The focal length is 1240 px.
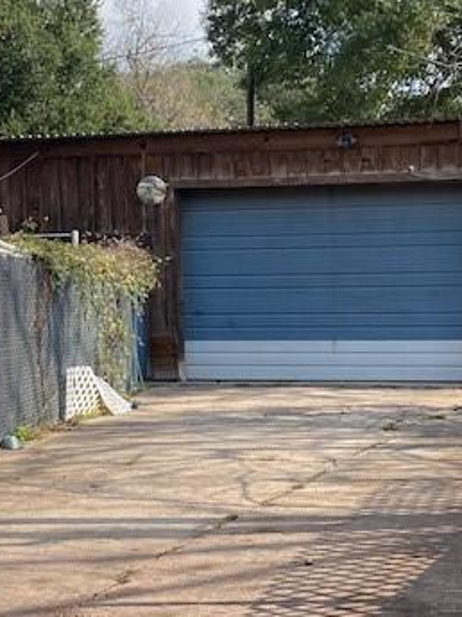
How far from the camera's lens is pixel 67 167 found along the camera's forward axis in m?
19.3

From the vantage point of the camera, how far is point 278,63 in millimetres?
26274

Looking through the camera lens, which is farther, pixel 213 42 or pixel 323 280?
pixel 213 42

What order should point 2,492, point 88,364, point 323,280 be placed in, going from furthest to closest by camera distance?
point 323,280
point 88,364
point 2,492

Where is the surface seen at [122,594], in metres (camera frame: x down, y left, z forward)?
(1.49, 0.57, 6.49)

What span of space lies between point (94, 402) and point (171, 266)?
4.57 metres

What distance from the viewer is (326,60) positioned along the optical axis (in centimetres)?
2577

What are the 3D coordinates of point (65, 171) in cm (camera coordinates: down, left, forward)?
(-209, 252, 1926)

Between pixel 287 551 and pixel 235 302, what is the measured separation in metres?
11.4

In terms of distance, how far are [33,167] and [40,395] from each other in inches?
279

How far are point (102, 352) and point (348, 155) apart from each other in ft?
16.3

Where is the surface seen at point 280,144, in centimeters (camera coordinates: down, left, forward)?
(-237, -72, 1808)

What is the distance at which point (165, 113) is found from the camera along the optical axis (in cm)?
4225

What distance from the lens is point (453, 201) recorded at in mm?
17653

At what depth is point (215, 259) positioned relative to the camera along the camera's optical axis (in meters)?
18.7

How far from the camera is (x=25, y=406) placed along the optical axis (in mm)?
12673

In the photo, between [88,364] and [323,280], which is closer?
[88,364]

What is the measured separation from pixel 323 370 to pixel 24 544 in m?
10.8

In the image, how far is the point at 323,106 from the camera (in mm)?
26895

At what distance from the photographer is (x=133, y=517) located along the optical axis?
8519mm

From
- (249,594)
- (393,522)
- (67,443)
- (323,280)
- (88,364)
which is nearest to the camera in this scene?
(249,594)

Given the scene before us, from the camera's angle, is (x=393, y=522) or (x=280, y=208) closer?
(x=393, y=522)

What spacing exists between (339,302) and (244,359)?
1.68 meters
